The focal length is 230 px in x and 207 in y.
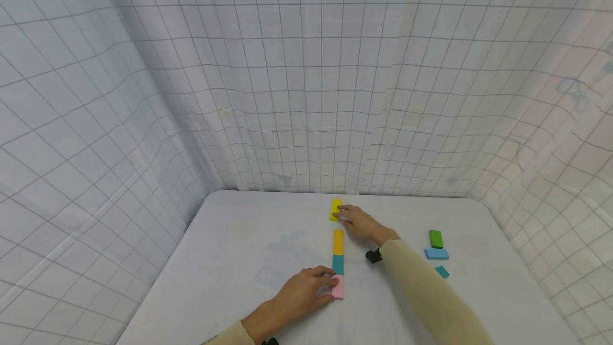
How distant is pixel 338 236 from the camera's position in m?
0.701

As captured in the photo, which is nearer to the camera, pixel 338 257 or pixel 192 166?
pixel 338 257

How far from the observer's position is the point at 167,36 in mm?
509

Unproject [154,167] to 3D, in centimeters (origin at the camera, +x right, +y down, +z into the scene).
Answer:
(-40.7, -1.5, 57.6)

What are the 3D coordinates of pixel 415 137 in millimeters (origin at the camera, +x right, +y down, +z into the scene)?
(299, -119, 693)

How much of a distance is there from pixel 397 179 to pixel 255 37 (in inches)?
24.95

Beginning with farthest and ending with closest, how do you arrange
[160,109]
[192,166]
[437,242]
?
[192,166] > [437,242] > [160,109]

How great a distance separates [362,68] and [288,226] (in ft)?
1.787

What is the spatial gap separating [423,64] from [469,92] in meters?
0.147

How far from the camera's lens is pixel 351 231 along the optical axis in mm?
680

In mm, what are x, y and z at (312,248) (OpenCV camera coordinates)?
(-10, 246, 674)

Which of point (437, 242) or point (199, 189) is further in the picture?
point (199, 189)

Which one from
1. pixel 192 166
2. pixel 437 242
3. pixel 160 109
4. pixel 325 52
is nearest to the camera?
pixel 325 52

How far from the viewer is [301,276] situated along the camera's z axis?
531mm

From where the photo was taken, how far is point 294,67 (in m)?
0.554

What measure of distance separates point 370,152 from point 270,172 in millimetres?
349

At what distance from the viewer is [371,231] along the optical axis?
599 millimetres

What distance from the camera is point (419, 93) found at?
602 millimetres

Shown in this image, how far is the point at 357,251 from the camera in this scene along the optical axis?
0.654m

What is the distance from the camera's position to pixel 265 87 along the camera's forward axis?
58.6 centimetres

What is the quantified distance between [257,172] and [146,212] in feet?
1.133

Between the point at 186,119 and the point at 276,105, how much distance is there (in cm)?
26.2

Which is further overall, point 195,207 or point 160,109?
point 195,207
